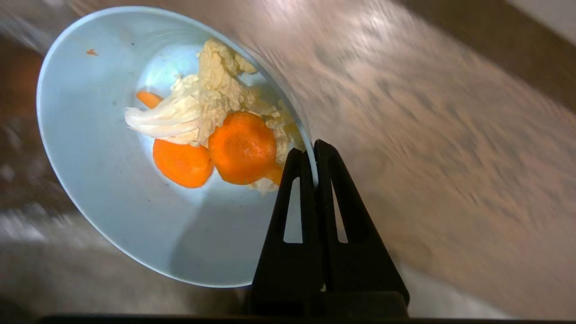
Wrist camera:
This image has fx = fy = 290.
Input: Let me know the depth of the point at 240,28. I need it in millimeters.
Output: Around 506 mm
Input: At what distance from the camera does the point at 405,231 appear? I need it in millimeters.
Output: Around 653 mm
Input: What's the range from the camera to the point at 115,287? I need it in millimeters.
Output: Around 742 mm
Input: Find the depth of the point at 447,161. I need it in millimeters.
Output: Around 582 mm
